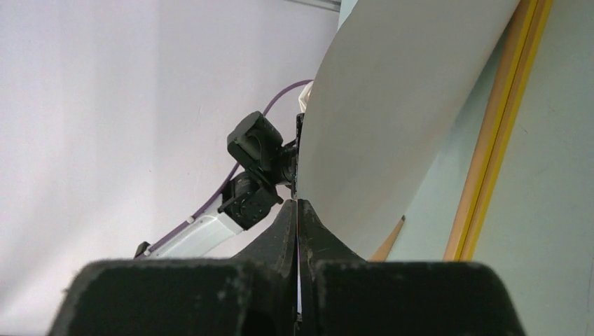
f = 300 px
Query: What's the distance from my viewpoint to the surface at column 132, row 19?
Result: 0.704 m
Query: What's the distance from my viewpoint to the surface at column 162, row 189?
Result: 0.819 m
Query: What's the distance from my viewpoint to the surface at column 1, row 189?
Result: 0.726 m
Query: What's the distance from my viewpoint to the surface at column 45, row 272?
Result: 0.799 m
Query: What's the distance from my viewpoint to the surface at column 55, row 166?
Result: 0.741 m
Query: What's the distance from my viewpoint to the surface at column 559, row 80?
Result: 0.263 m
